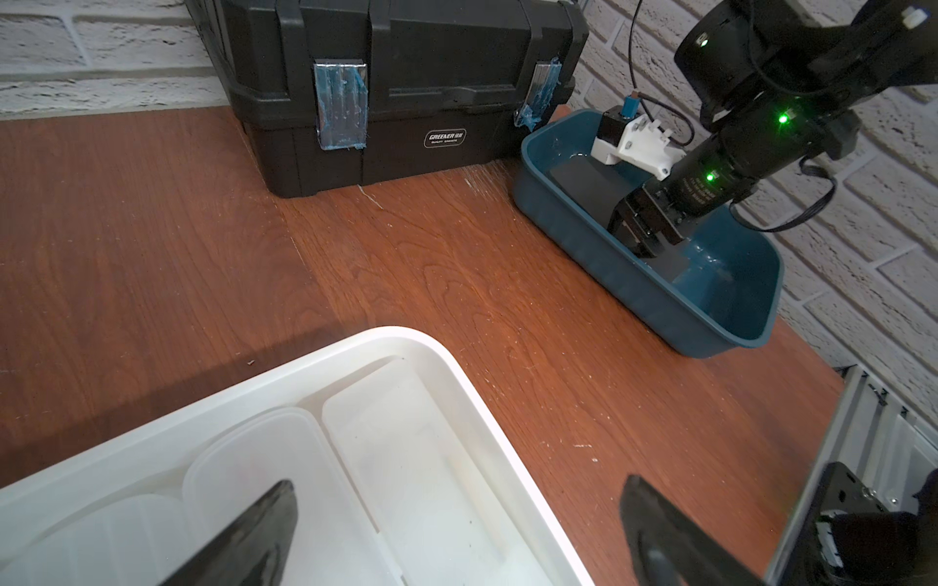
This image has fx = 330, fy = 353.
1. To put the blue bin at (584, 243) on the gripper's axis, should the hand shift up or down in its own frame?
down
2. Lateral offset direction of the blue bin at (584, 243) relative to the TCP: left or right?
right
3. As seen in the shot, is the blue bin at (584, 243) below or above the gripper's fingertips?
above
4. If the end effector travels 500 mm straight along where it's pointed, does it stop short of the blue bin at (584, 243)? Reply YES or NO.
NO
